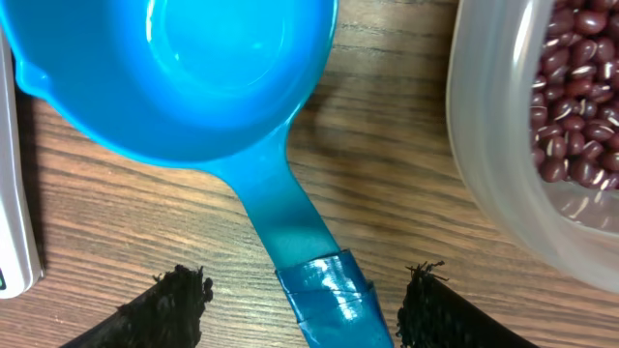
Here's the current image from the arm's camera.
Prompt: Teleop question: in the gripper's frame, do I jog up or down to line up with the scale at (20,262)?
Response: down

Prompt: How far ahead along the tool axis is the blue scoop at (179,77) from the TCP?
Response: 54 millimetres

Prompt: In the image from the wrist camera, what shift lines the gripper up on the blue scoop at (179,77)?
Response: left: 50 millimetres, then up: 54 millimetres

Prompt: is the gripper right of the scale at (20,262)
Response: yep

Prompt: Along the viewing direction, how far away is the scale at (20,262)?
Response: 141 millimetres

